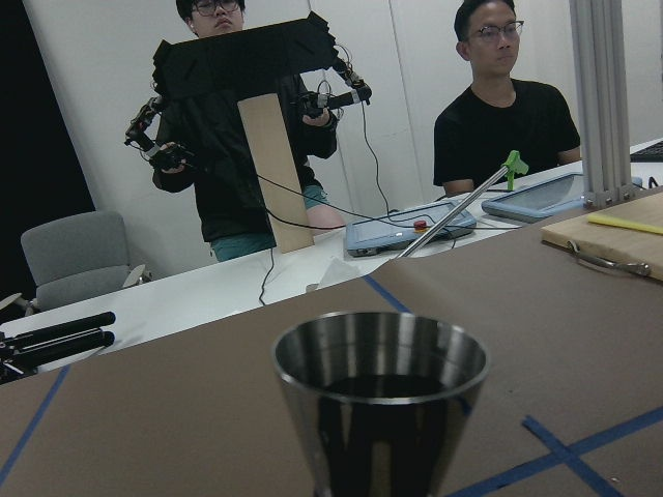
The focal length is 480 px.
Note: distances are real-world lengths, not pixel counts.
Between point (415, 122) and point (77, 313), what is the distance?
2036 millimetres

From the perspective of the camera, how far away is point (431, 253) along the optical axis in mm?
1001

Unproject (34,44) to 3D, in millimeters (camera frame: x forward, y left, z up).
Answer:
(2009, 1248, 871)

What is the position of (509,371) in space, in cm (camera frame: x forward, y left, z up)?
(39.5, -14.5, -9.8)

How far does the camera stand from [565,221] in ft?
2.137

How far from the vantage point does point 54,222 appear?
2.067 metres

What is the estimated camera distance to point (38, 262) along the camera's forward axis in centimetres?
207.6

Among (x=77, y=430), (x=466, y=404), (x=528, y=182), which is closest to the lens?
(x=466, y=404)

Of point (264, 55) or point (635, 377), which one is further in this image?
point (264, 55)

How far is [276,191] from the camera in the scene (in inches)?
48.32

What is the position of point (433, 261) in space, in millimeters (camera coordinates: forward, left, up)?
(666, -140, -14)

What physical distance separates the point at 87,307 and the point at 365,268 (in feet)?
2.345

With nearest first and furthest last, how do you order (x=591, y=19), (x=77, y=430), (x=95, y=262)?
(x=77, y=430)
(x=591, y=19)
(x=95, y=262)

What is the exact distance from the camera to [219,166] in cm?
155.4

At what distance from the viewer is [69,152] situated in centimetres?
212.2

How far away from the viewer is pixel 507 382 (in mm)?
380

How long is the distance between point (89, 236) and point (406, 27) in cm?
187.7

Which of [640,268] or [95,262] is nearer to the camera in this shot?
[640,268]

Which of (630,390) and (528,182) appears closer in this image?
(630,390)

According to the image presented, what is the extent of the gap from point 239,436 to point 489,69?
1450 mm

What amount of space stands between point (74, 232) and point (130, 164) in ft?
1.384

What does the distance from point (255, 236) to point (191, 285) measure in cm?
44.3

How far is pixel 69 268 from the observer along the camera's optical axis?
209.6 centimetres
